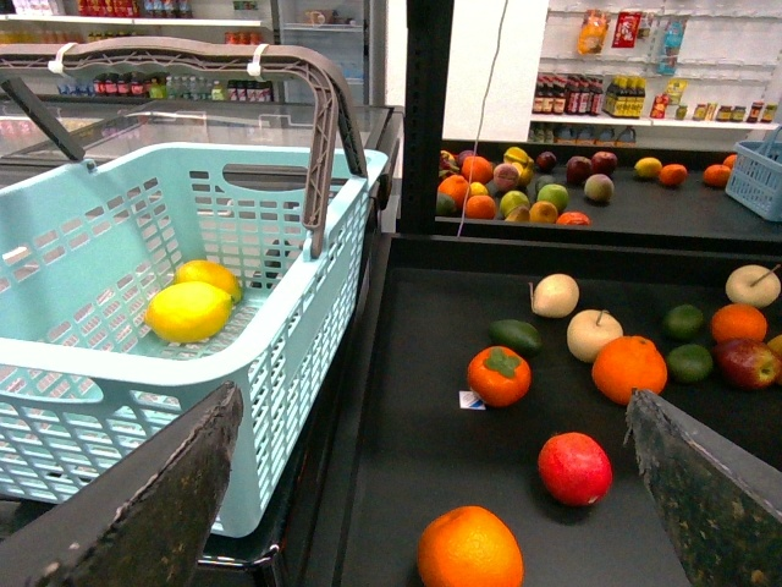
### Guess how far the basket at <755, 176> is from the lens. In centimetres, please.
140.4 centimetres.

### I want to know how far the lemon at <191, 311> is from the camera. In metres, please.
0.499 metres.

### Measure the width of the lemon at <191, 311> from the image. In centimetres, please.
8.3 centimetres.

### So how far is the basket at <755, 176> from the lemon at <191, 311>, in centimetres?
160.0 centimetres.

